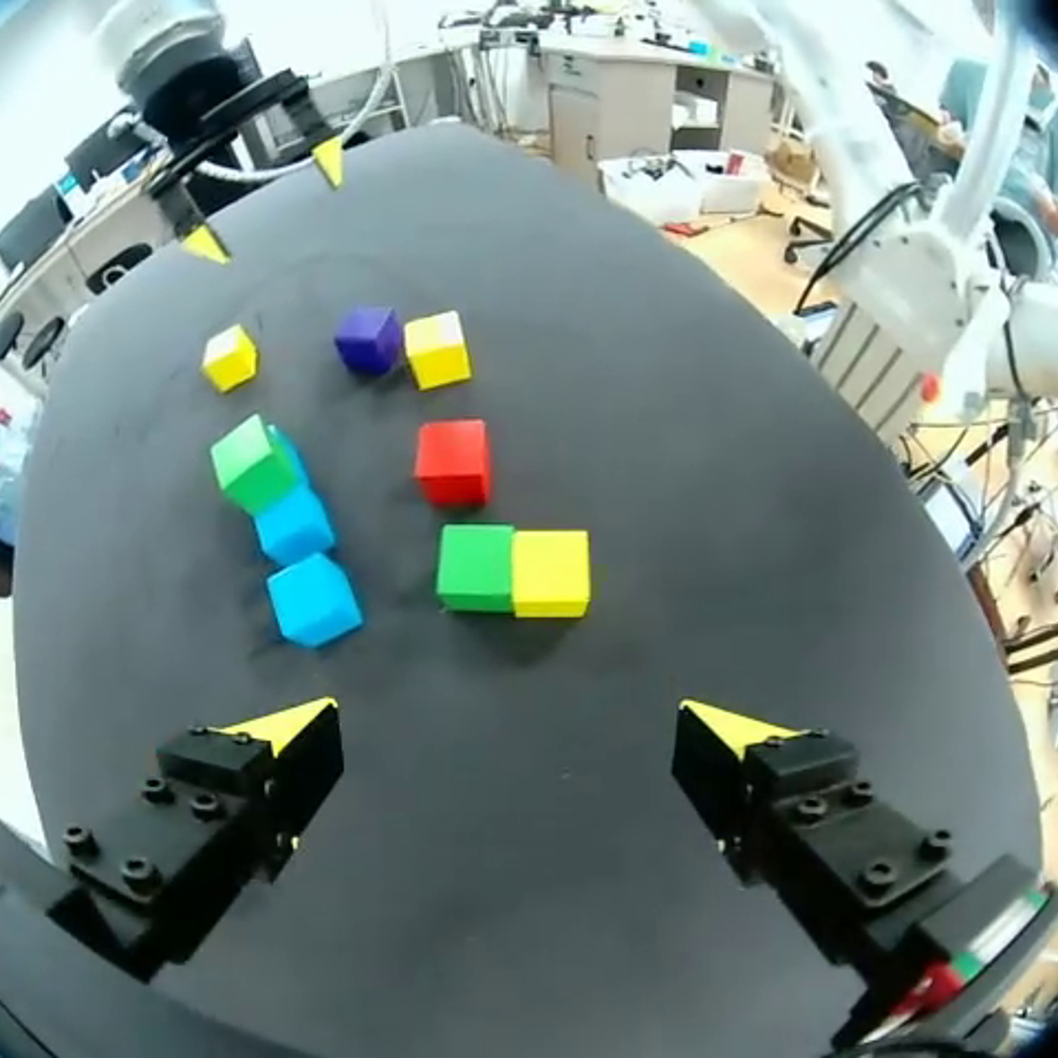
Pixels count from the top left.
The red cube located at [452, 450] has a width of 3.5 centimetres.
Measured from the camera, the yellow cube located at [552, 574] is 18.6 centimetres away.
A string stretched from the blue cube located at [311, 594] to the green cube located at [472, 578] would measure 7.2 centimetres.
